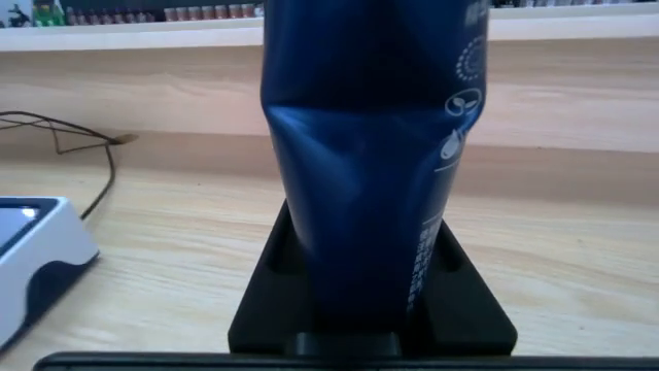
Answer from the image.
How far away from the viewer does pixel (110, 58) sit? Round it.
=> roughly 53 cm
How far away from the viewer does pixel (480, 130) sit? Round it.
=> roughly 45 cm
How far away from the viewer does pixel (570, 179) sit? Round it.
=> roughly 39 cm
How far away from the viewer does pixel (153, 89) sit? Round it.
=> roughly 55 cm
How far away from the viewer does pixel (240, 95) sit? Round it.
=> roughly 52 cm
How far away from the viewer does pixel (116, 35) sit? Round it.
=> roughly 40 cm
